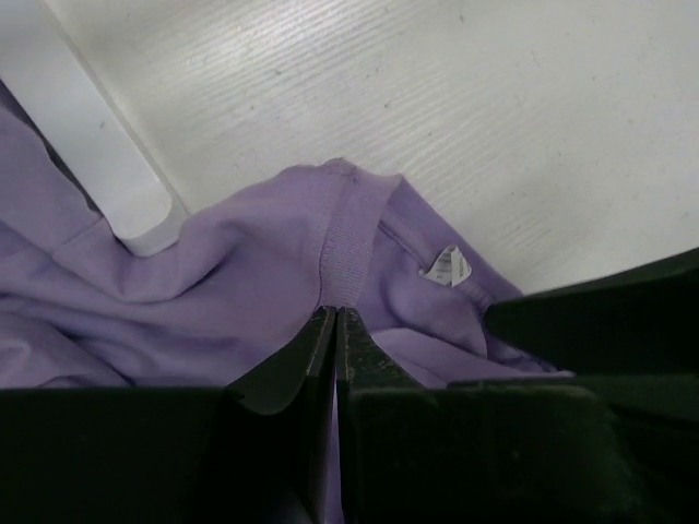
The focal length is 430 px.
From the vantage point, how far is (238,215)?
0.163 m

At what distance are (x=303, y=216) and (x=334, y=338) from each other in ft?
0.171

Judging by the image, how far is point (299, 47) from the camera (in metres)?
0.208

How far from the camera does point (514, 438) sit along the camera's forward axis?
3.1 centimetres

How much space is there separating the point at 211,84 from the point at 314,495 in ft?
0.612

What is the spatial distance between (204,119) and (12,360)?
0.131 meters

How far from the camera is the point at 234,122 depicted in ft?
0.684

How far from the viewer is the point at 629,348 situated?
0.450 ft

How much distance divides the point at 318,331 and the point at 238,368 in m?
0.100

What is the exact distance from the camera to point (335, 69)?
213 millimetres

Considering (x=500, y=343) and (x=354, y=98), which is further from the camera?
(x=500, y=343)

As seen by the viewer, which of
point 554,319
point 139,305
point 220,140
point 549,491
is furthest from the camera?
point 220,140

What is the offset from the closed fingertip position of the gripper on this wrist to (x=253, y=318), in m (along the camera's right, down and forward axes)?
(-0.037, 0.006, 0.036)

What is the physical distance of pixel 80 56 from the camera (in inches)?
7.27

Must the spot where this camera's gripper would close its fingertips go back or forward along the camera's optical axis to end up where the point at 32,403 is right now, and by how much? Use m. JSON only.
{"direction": "back", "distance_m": 0.116}

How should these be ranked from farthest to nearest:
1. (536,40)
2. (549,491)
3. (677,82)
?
1. (677,82)
2. (536,40)
3. (549,491)

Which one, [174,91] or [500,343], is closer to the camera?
[174,91]

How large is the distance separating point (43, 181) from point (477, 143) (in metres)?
0.208

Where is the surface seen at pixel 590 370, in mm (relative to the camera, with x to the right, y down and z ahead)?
(84, 36, 149)

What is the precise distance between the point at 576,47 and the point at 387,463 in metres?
0.276

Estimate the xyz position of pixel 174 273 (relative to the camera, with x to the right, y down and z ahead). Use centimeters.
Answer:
(-7.6, 0.2, 18.1)

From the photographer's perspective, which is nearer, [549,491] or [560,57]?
[549,491]

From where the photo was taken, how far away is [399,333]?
236 mm

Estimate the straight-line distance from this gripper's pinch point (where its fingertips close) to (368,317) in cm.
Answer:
8.8

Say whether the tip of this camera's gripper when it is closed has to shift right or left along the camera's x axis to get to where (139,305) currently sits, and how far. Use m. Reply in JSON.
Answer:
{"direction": "left", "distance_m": 0.087}

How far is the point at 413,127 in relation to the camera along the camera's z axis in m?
0.227

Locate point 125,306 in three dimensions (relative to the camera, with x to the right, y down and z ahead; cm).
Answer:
(-9.8, 1.6, 18.4)
